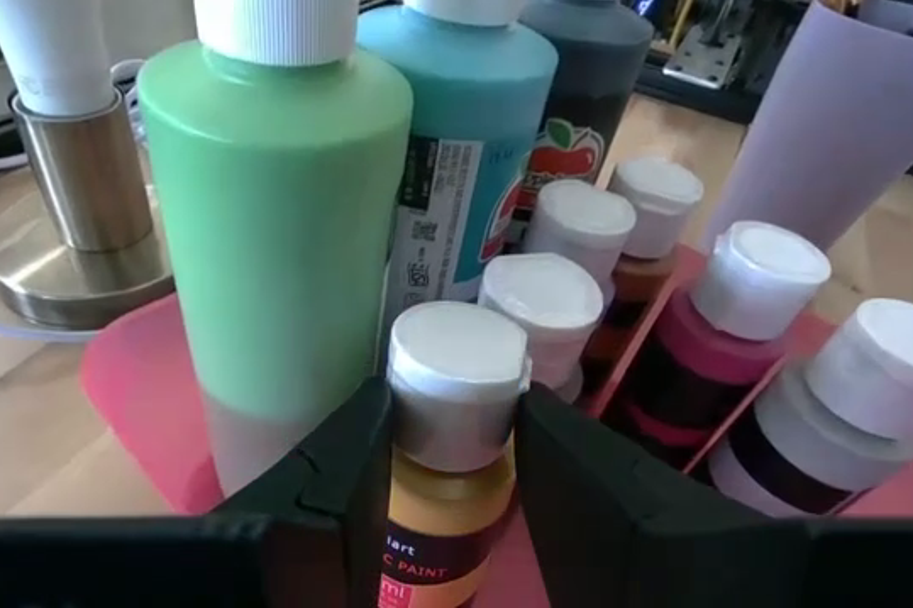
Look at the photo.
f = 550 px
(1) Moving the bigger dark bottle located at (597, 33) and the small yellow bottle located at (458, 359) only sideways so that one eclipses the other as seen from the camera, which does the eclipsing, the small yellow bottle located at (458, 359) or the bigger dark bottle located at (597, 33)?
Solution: the small yellow bottle
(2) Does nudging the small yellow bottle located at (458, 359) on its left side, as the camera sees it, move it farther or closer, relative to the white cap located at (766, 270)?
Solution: closer
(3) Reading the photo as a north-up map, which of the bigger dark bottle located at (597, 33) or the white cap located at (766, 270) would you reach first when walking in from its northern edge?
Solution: the bigger dark bottle
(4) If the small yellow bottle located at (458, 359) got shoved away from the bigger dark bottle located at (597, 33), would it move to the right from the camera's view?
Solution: no
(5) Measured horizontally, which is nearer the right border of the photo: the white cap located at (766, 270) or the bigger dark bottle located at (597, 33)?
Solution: the white cap
